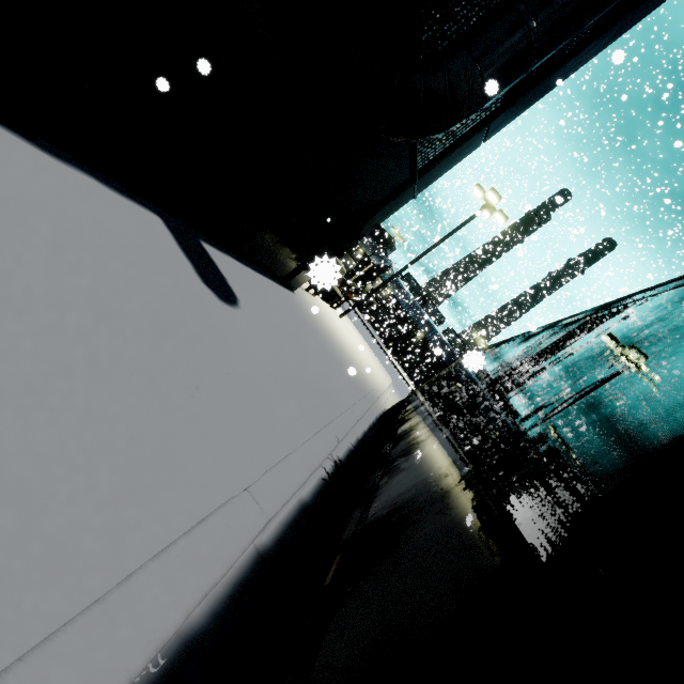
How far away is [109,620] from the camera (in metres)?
1.54

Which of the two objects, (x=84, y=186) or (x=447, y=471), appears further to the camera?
(x=84, y=186)

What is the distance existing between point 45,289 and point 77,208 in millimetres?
1537

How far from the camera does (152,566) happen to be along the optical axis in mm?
1853

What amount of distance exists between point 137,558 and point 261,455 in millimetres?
1670

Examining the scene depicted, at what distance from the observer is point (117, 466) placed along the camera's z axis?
6.78 ft

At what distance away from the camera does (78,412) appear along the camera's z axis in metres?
2.09

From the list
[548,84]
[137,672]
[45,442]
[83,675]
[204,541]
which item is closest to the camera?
[83,675]

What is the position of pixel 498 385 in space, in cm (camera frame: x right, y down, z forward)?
(148, 41, 322)

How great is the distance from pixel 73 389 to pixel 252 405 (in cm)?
202

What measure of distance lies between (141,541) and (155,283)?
110 inches

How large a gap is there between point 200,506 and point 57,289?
6.30 ft

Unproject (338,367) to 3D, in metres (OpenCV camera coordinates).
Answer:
(-0.11, 0.72, 9.84)

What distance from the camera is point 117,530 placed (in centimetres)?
185

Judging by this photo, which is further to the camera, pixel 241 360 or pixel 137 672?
pixel 241 360

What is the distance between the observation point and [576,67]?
977 centimetres

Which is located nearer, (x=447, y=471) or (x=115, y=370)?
(x=447, y=471)

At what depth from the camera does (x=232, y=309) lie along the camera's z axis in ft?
17.9

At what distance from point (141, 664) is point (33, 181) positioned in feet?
12.6

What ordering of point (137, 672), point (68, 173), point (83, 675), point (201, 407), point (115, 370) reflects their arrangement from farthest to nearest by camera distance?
point (68, 173) > point (201, 407) > point (115, 370) > point (137, 672) > point (83, 675)

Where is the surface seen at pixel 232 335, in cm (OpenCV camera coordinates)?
(-154, -10, 482)

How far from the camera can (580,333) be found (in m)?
2.97

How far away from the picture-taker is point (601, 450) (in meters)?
1.09
